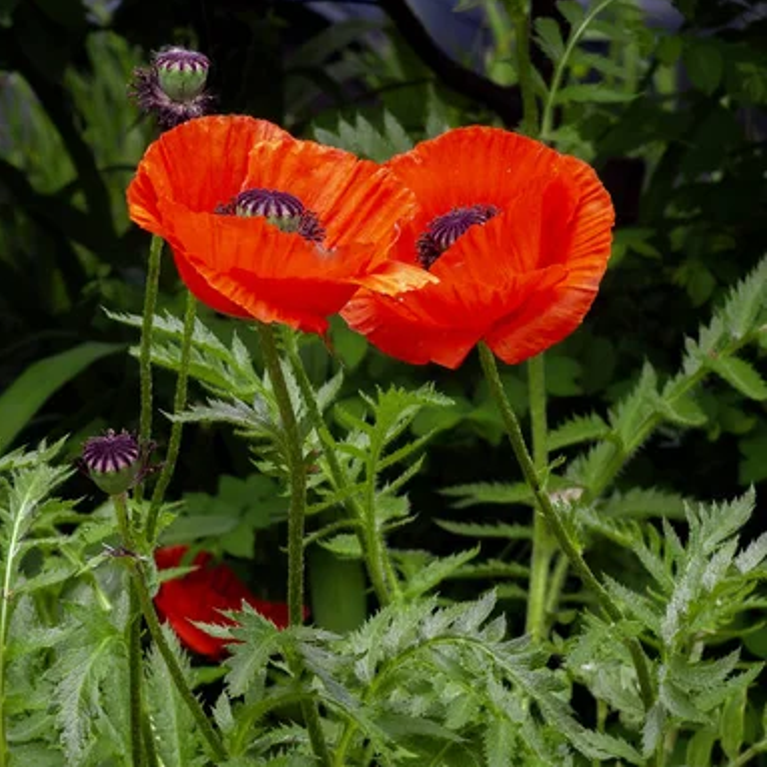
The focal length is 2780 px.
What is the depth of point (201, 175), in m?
1.089
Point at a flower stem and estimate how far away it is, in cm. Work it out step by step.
Position in the image: (555, 519)
Endpoints: (479, 347), (651, 703)
Apparent span = sqrt((651 - 479)^2 + (703 - 347)^2) = 395 px
Actual span: about 15.9 cm
Depth = focal length * actual span / apparent span = 2780 * 15.9 / 395 = 111.9 cm
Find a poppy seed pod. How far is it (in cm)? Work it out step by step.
Position in the image: (173, 87)
Endpoints: (139, 107), (207, 63)
Apparent span = sqrt((207 - 139)^2 + (107 - 63)^2) = 81 px
Actual span: about 3.3 cm
Depth = focal length * actual span / apparent span = 2780 * 3.3 / 81 = 113.3 cm
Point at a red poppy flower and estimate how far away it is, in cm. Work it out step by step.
Position in the image: (269, 221)
Endpoints: (137, 173), (425, 273)
Apparent span = sqrt((425 - 137)^2 + (273 - 173)^2) = 305 px
Actual span: about 11.6 cm
Depth = focal length * actual span / apparent span = 2780 * 11.6 / 305 = 105.7 cm
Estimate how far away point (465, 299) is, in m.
1.056
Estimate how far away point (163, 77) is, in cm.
111.9
